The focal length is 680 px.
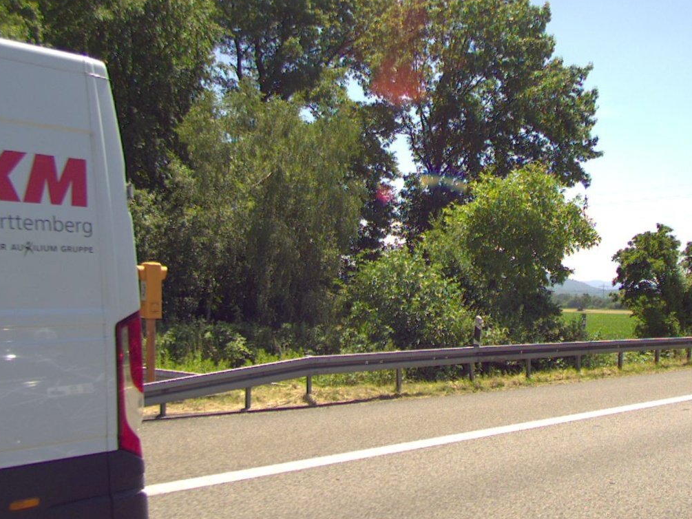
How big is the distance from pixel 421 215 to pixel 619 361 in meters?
22.4

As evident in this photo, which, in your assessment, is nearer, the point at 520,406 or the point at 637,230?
the point at 520,406

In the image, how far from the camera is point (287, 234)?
27164 mm

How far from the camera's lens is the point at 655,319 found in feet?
77.7

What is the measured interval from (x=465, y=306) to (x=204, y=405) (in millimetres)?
8000

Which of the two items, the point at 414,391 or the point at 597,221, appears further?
the point at 597,221

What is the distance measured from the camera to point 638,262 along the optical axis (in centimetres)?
2484

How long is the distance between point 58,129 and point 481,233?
1881 centimetres

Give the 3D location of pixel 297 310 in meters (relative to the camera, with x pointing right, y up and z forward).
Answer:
(-2.31, -2.40, 32.91)

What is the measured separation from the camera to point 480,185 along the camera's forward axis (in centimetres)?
2121

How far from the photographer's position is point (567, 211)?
21164 millimetres

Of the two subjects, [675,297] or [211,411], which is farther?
[675,297]

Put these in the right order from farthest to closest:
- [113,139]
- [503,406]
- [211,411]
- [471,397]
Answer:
1. [471,397]
2. [503,406]
3. [211,411]
4. [113,139]

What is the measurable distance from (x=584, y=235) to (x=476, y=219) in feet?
11.5

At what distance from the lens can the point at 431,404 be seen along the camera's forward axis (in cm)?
1055

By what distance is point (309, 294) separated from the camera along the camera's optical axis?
94.5ft

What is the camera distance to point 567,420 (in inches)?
352

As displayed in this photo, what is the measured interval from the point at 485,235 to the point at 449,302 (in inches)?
181

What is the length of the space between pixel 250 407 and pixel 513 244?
1300 cm

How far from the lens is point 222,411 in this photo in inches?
387

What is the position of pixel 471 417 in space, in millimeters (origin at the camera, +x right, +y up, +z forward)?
(1728, -2096, 9264)

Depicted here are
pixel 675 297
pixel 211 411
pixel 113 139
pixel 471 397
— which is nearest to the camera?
pixel 113 139

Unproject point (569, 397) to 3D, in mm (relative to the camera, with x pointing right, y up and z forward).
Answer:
(3781, -2250, 11357)
